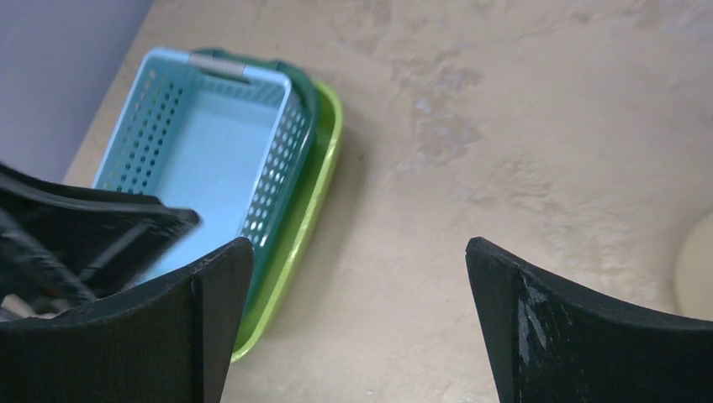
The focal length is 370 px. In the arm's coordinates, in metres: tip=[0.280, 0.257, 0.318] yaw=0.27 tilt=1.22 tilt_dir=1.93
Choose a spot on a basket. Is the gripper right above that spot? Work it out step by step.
Basket: pixel (211, 138)
Spot straight below the gripper: (420, 297)
Offset right in the image ≈ -0.270 m
Offset up in the image ≈ 0.212 m
Image right, in the arm's axes = (cos(yaw), sin(yaw)) = (cos(0.27), sin(0.27)) = (0.964, 0.267)
Image up, in the arm's axes = (-sin(yaw), cos(yaw)) = (-0.267, 0.964)
Move = offset right * image right + offset up * image up = -0.270 * (0.964, 0.267) + 0.212 * (-0.267, 0.964) = (-0.317, 0.132) m
Target = tip + move = (0.280, 0.257) + (-0.317, 0.132) = (-0.037, 0.389) m
Length of the move = sqrt((-0.317)^2 + 0.132^2) = 0.343 m
Lined up (within 0.02 m)? 0.343 >= 0.02, so no
